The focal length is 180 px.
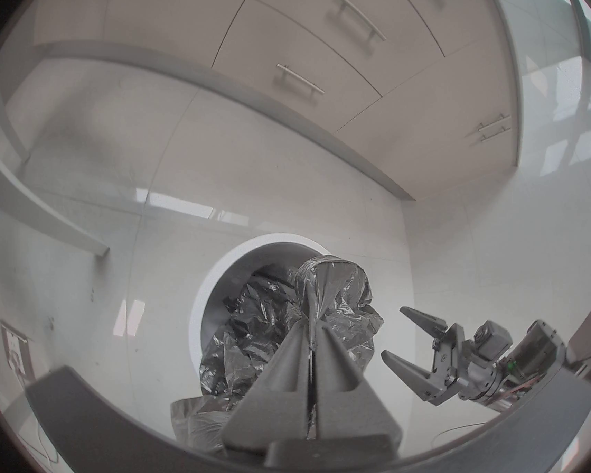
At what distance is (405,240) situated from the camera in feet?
3.367

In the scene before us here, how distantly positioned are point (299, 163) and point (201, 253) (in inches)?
17.81

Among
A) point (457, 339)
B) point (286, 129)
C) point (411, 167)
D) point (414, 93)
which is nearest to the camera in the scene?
point (457, 339)

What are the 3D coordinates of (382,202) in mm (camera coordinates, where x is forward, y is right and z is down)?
(942, 495, -194)

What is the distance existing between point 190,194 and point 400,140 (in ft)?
2.399

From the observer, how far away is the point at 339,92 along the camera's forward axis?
42.4 centimetres

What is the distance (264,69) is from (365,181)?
706 mm

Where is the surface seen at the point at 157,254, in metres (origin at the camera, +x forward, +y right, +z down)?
(0.328, -0.293, 0.040)

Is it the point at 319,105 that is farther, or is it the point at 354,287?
the point at 319,105

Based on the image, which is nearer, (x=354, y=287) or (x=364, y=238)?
(x=354, y=287)

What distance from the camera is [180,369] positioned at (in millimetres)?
291

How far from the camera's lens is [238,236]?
44.4cm

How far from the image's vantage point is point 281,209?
1.761 feet

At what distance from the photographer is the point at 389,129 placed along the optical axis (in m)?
0.528

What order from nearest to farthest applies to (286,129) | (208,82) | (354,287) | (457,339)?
(354,287) → (457,339) → (208,82) → (286,129)

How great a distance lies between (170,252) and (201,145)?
11.55 inches

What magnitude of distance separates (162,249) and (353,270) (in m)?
0.392

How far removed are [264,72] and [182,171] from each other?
34.5 centimetres

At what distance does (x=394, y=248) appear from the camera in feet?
2.982

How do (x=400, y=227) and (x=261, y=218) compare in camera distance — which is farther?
(x=400, y=227)

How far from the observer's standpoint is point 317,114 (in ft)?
1.680

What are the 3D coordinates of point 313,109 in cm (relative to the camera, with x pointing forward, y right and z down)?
(49.6, 5.3, -40.7)

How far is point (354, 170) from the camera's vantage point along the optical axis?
840mm
